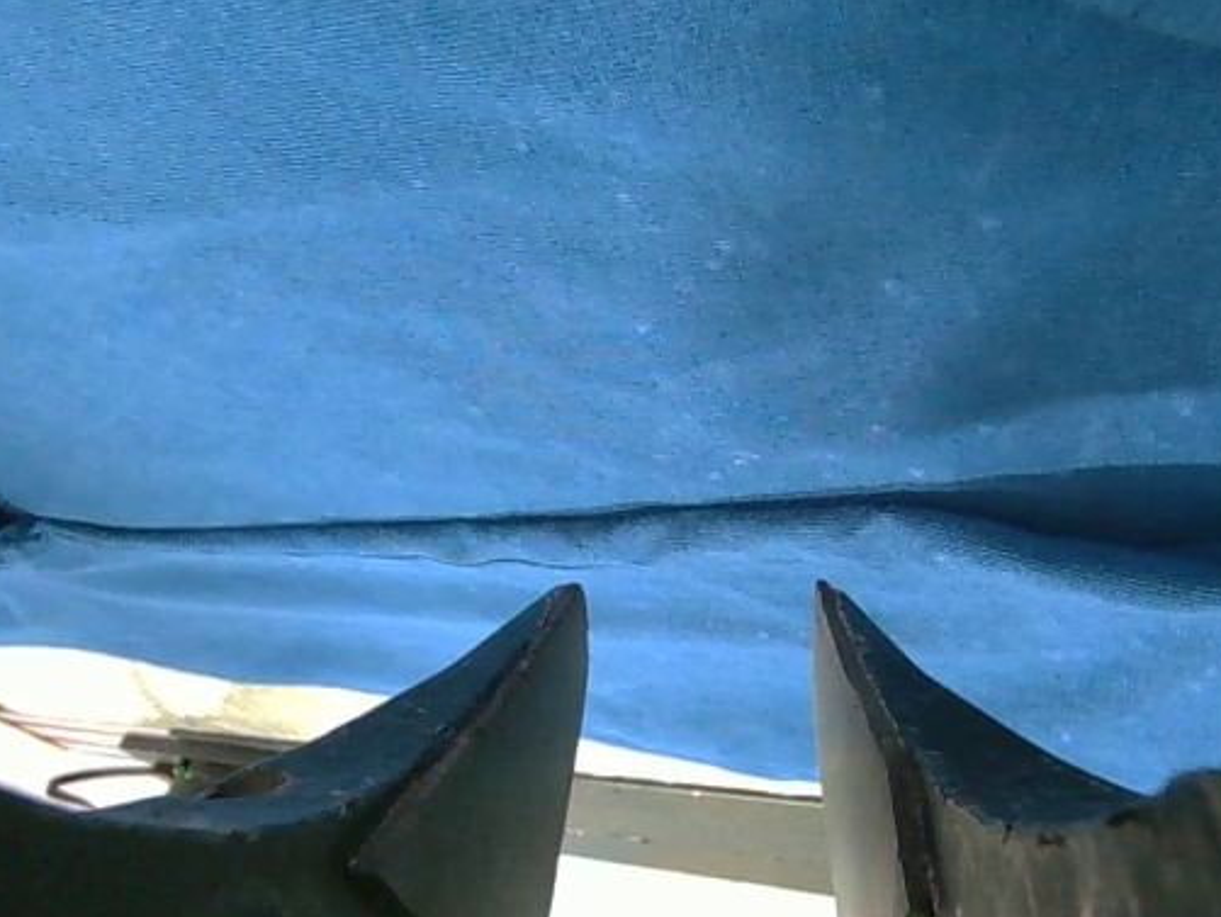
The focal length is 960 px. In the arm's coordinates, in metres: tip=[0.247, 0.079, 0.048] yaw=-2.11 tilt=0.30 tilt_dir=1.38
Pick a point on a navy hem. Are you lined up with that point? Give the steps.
Navy hem: at (662, 531)
Going straight down, the gripper lands at: (760, 428)
Error right in the picture ≈ -0.018 m
Error up in the picture ≈ -0.035 m
Picture right, in the arm's axes = (cos(yaw), sin(yaw)) = (cos(-2.11), sin(-2.11)) = (-0.513, -0.858)
Picture up, in the arm's axes = (-sin(yaw), cos(yaw)) = (0.858, -0.513)
Move = error right × picture right + error up × picture up = -0.018 × (-0.513, -0.858) + (-0.035) × (0.858, -0.513) = (-0.021, 0.033) m
Goal = tip + move = (0.247, 0.079) + (-0.021, 0.033) = (0.226, 0.112) m
Distance to move = √((-0.021)² + 0.033²) = 0.039 m
Lined up (within 0.02 m)? 0.039 ≥ 0.02, so no
